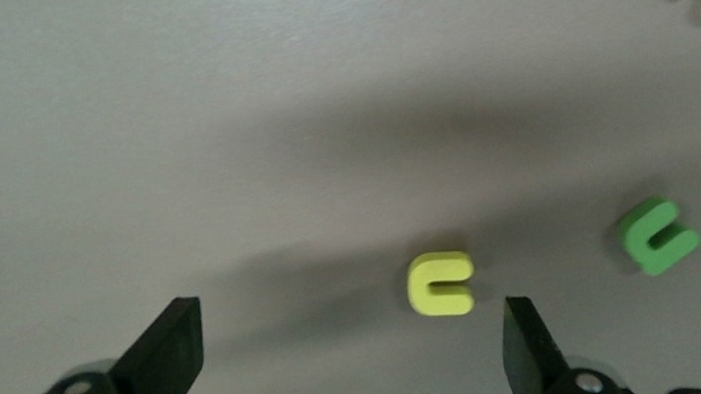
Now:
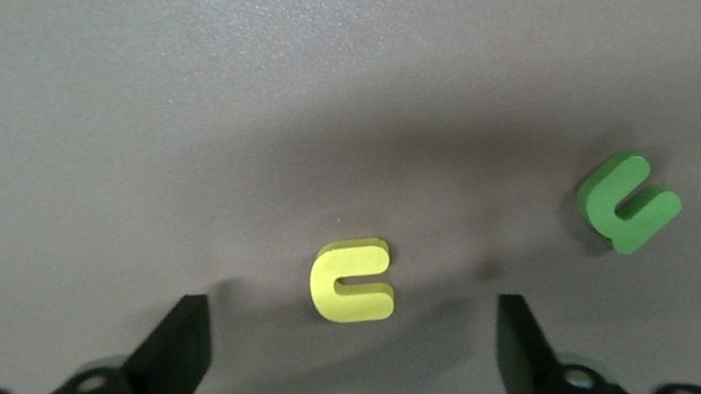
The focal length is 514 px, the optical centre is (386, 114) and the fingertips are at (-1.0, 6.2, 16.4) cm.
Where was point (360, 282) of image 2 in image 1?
[447, 285]
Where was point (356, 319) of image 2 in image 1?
[441, 313]
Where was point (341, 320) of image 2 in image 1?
[429, 313]
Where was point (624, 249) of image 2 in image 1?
[651, 271]
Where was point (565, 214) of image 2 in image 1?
[607, 241]
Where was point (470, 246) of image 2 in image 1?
[531, 261]
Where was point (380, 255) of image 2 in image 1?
[464, 267]
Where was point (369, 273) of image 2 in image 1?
[455, 279]
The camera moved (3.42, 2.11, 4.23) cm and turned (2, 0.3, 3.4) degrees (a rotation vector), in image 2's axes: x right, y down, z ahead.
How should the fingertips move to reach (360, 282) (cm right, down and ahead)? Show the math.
Same point in image 1: (447, 285)
Lens distortion: small
Corrected for the turn = (447, 285) rotated by (-2, -0.3, -3.4) degrees = (456, 301)
Parallax in x = 456 − 360 = 96 px
Pixels from centre = 456 − 386 = 70 px
Depth = (focal length × move right − pixels from centre × move ahead) ÷ parallax = (514 × 3.42 − 70 × 4.23) ÷ 96 = (1757.88 − 296.1) ÷ 96 = 1461.78 ÷ 96 = 15.2 cm
Right of the camera = (x − centre x) × depth ÷ focal length = (360 − 386) × 15.2 ÷ 514 = -0.8 cm
Down from the camera = (y − centre y) × depth ÷ focal length = (282 − 114) × 15.2 ÷ 514 = 5.0 cm
From the fingertips = (right, down, depth) − fingertips = (-0.8, 5.0, 15.2) − (-1.0, 6.2, 16.4) = (0.2, -1.2, -1.2) cm
Between the fingers? maybe
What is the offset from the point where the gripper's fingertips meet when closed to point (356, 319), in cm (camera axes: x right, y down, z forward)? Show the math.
Same point in image 1: (441, 313)
Lens distortion: small
Corrected for the turn = (441, 313) rotated by (-2, -0.3, -3.4) degrees = (451, 330)
Parallax in x = 451 − 356 = 95 px
Pixels from centre = 451 − 386 = 65 px
Depth = (focal length × move right − pixels from centre × move ahead) ÷ parallax = (514 × 3.42 − 65 × 4.23) ÷ 95 = (1757.88 − 274.95) ÷ 95 = 1482.93 ÷ 95 = 15.6 cm
Right of the camera = (x − centre x) × depth ÷ focal length = (356 − 386) × 15.6 ÷ 514 = -0.9 cm
Down from the camera = (y − centre y) × depth ÷ focal length = (319 − 114) × 15.6 ÷ 514 = 6.2 cm
From the fingertips = (right, down, depth) − fingertips = (-0.9, 6.2, 15.6) − (-1.0, 6.2, 16.4) = (0.1, 0.0, -0.8) cm
Between the fingers? yes
